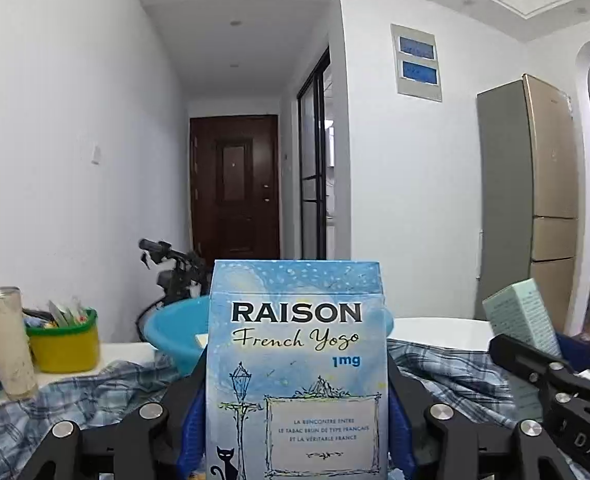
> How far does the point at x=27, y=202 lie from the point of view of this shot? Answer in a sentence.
Seen from the camera, the point at x=27, y=202 lies at a depth of 69.5 centimeters.
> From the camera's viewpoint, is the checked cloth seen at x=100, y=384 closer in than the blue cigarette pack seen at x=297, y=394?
no
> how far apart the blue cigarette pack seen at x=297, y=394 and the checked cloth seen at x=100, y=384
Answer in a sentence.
Taking depth into account, the blue cigarette pack seen at x=297, y=394 and the checked cloth seen at x=100, y=384 are 42.3 centimeters apart.
